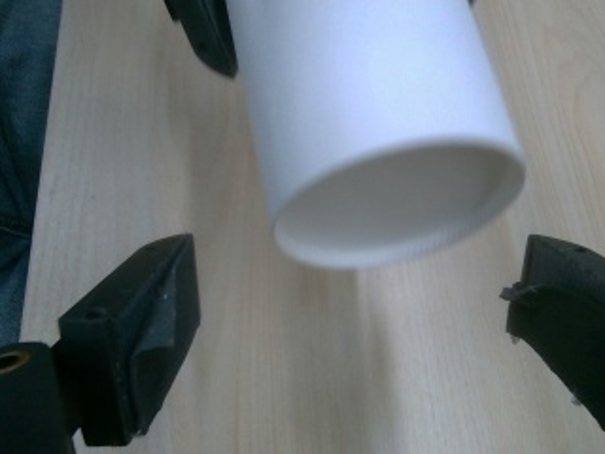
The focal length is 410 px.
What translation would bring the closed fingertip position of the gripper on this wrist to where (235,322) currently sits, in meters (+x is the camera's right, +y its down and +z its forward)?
(-0.038, 0.028, 0.038)

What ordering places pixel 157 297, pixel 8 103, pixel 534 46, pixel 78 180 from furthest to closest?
pixel 8 103
pixel 534 46
pixel 78 180
pixel 157 297

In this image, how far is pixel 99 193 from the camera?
0.164m

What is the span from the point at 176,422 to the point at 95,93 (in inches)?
5.39

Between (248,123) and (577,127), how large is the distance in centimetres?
15.3

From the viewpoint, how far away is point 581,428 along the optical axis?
14.4 centimetres

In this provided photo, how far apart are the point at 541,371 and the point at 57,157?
20.6 cm

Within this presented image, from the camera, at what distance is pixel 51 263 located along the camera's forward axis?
0.507 feet

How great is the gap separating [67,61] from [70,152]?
45 millimetres

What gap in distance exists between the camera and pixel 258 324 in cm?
15.0

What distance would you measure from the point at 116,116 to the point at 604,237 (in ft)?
0.699

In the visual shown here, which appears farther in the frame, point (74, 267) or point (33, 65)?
point (33, 65)

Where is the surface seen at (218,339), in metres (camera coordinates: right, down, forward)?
(-0.030, 0.040, 0.148)

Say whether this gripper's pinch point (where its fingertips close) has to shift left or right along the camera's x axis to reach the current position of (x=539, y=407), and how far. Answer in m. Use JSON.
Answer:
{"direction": "right", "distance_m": 0.073}

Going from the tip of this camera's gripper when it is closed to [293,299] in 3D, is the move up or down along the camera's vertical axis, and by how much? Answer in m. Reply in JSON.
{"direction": "down", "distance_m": 0.021}

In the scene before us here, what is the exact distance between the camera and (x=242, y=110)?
18.0 cm

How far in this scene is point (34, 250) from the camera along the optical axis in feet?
0.512

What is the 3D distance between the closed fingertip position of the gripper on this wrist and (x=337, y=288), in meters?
0.047

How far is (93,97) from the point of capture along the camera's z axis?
17.8 centimetres

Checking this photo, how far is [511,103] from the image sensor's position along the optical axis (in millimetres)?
189

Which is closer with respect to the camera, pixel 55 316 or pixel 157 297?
pixel 157 297

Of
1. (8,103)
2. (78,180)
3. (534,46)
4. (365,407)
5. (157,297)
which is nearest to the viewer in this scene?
(157,297)

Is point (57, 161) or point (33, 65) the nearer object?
point (57, 161)

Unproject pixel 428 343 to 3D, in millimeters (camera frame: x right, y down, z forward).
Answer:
(47, 43, 151)

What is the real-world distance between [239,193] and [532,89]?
14.8 centimetres

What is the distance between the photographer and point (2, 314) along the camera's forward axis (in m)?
0.216

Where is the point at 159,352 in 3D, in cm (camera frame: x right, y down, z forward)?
(-2.5, 2.2, 7.2)
